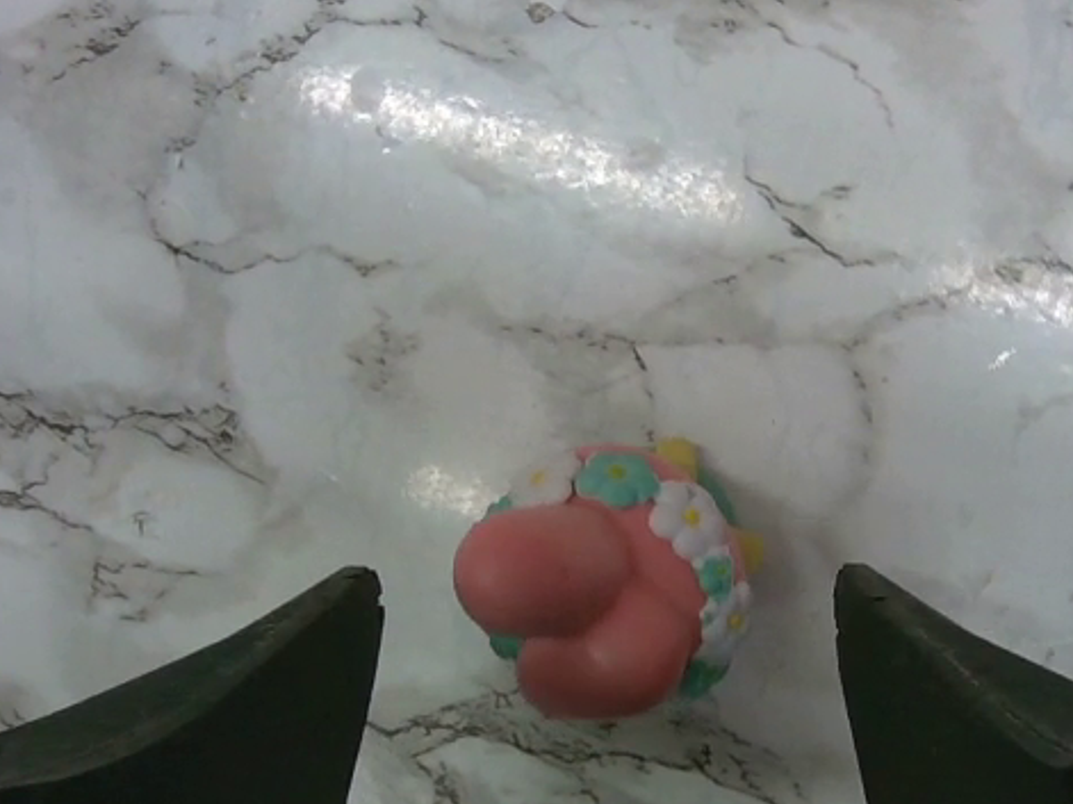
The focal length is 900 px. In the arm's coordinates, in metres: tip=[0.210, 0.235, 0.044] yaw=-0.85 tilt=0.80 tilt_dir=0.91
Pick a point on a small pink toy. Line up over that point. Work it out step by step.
Small pink toy: pixel (602, 577)
Spot straight below the gripper: (605, 587)
Offset right in the picture ≈ 0.008 m
Offset up in the picture ≈ 0.009 m
Picture right, in the arm's axes = (cos(yaw), sin(yaw)) = (cos(-0.85), sin(-0.85)) = (0.660, -0.751)
Picture up, in the arm's axes = (-sin(yaw), cos(yaw)) = (0.751, 0.660)
Move = offset right × picture right + offset up × picture up = 0.008 × (0.660, -0.751) + 0.009 × (0.751, 0.660) = (0.012, 0.000) m
Goal = tip + move = (0.210, 0.235) + (0.012, 0.000) = (0.222, 0.235) m
Length of the move = √(0.012² + 0.000²) = 0.012 m
Lined up already (within 0.02 m)? 0.012 < 0.02, so yes
